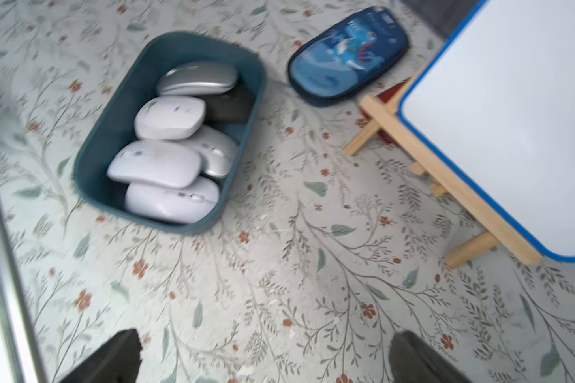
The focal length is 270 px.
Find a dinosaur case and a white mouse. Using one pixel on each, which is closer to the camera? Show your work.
Dinosaur case: pixel (362, 45), depth ≈ 40.3 cm
White mouse: pixel (157, 162), depth ≈ 30.3 cm
Compare the depths: 30.3 < 40.3
Closer to the camera: white mouse
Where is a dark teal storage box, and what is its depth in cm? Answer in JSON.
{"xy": [175, 49], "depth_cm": 36.3}
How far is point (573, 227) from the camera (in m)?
0.230
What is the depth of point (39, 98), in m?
0.377
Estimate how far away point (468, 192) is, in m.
0.264
